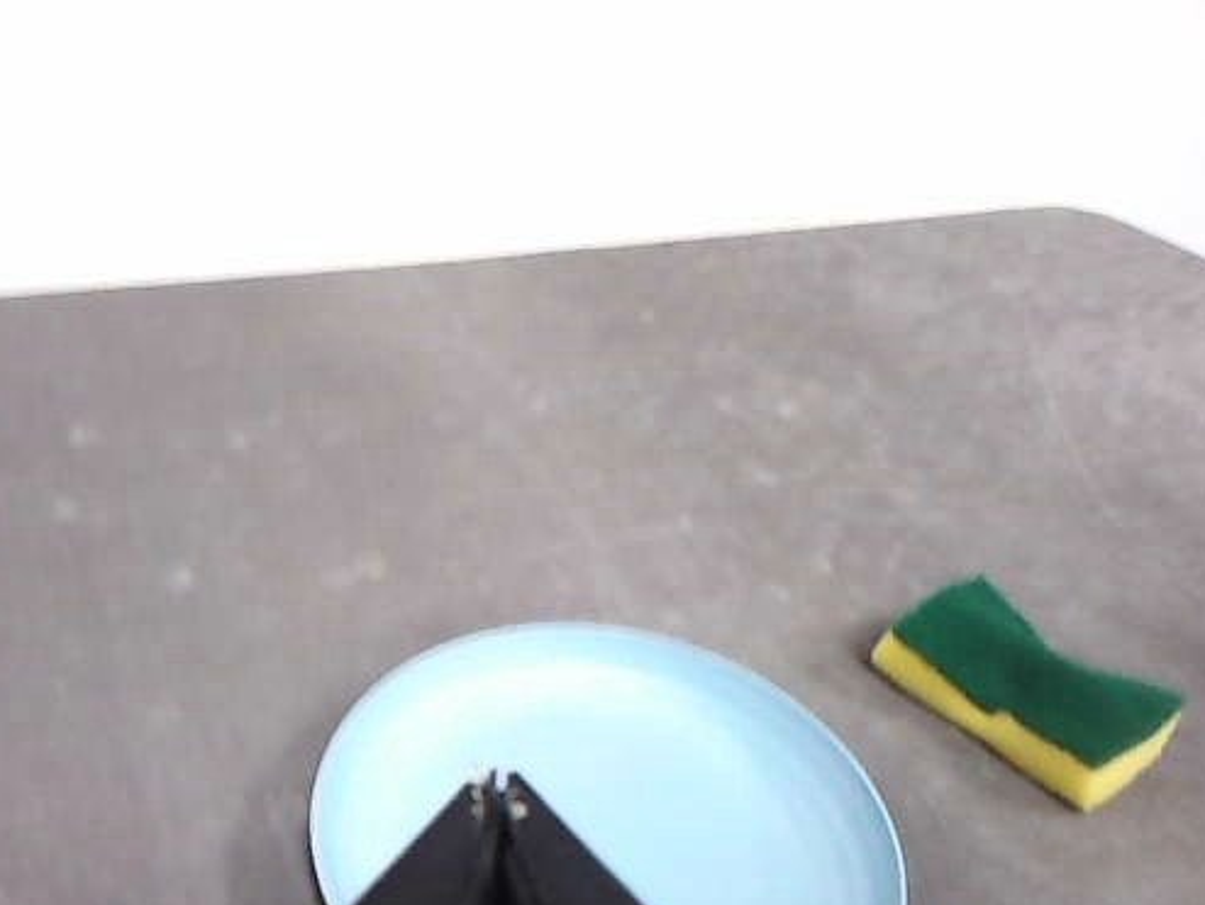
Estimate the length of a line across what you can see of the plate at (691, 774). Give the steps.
Actual size ≈ 20.2 cm
Edges: (332, 738), (903, 866)
Apparent size = √((903 − 332)² + (866 − 738)²) = 585 px
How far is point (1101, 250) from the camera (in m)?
0.99
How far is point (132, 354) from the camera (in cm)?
66.9
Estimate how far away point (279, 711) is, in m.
0.44
